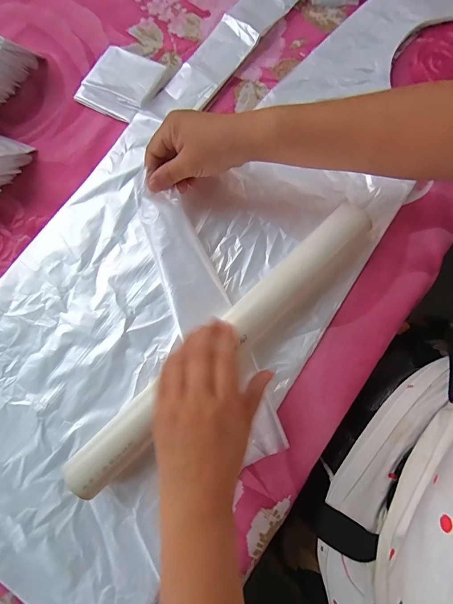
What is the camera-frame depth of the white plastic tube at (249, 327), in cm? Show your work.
Edges: (70, 491), (365, 213)
Real size across the view ≈ 37.0 cm
Size in pixels = sqrt((365 - 70)^2 + (491 - 213)^2) = 405 px
Focal length ≈ 330 px
Distance = focal length * real size / size in pixels = 330 * 37.0 / 405 = 30.1 cm
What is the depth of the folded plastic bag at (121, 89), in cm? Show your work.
Edges: (92, 67), (152, 98)
Real size across the view ≈ 8.1 cm
Size in pixels = sqrt((152 - 92)^2 + (98 - 67)^2) = 68 px
Distance = focal length * real size / size in pixels = 330 * 8.1 / 68 = 39.3 cm
